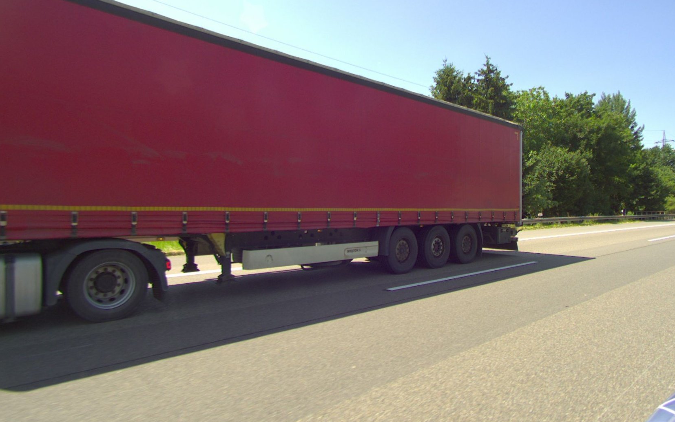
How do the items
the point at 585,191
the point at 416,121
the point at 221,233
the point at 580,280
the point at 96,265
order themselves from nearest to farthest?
the point at 96,265 < the point at 221,233 < the point at 580,280 < the point at 416,121 < the point at 585,191

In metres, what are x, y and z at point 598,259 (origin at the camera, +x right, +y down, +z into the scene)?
(7.27, 1.31, 11.11)

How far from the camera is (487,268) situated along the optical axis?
31.0 ft

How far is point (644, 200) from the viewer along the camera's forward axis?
189 feet

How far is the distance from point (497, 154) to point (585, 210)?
1469 inches

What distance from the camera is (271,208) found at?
671 cm

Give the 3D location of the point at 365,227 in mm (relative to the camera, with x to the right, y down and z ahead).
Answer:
(617, 343, 8869)

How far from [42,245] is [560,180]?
1705 inches

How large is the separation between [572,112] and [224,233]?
184 feet

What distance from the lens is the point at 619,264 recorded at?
33.6 ft

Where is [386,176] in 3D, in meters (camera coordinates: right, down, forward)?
(1.05, -0.70, 8.55)

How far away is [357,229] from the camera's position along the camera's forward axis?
8722 millimetres

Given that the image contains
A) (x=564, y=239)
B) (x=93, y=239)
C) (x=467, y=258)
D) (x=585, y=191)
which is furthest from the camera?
(x=585, y=191)

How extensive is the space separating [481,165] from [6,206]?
10024mm

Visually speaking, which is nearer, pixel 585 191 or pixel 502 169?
pixel 502 169

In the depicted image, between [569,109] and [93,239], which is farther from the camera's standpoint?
[569,109]

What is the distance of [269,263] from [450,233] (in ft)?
17.0

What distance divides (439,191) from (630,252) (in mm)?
8252

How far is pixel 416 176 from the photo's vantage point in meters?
9.16

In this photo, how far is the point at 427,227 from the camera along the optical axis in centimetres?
1039

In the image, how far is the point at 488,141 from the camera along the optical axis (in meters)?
11.2

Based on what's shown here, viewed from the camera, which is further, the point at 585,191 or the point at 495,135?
the point at 585,191

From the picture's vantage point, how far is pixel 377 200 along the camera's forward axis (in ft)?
27.5
